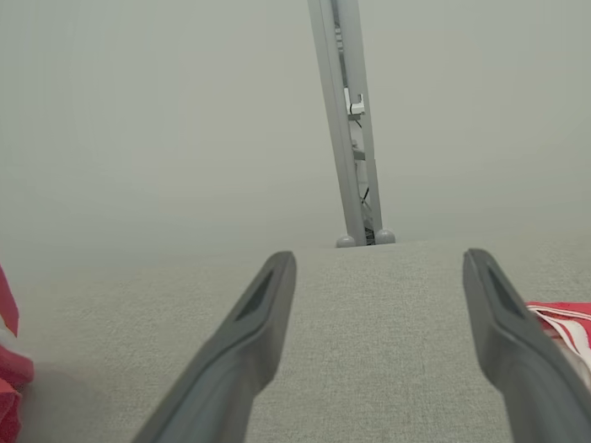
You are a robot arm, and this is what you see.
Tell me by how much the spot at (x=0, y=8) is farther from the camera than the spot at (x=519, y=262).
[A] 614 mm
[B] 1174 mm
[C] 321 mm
C
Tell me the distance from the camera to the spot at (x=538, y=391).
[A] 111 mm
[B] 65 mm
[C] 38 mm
B
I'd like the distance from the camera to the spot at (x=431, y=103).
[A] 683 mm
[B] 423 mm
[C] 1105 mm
A
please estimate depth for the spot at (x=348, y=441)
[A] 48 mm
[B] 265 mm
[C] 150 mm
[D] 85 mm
B
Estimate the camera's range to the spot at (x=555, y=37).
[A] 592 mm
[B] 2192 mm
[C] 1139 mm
A
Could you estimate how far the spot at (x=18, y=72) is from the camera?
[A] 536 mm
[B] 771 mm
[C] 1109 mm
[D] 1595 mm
B
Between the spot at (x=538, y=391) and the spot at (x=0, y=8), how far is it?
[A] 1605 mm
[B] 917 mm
B
